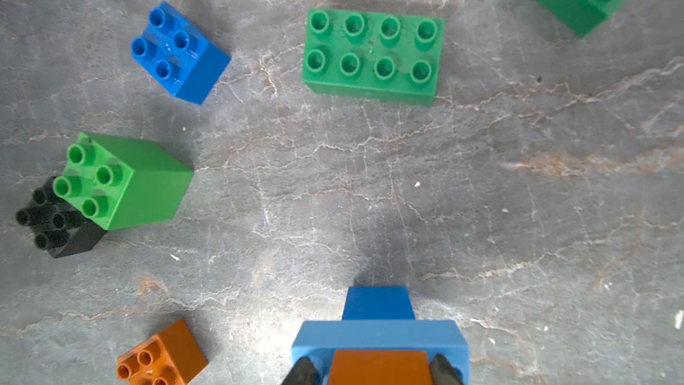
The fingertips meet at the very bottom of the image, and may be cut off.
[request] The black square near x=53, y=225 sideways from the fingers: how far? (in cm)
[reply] left: 17.3 cm
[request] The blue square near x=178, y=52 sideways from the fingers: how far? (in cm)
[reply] left: 9.8 cm
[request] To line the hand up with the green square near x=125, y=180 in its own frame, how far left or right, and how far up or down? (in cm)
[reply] left: 11.4 cm and up: 3.9 cm
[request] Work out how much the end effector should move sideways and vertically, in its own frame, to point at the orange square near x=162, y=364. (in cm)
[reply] left: 11.7 cm and down: 5.7 cm
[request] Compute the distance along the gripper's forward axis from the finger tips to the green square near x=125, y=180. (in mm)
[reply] approx. 59 mm
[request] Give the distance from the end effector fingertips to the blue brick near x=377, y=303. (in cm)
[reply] approx. 4.9 cm
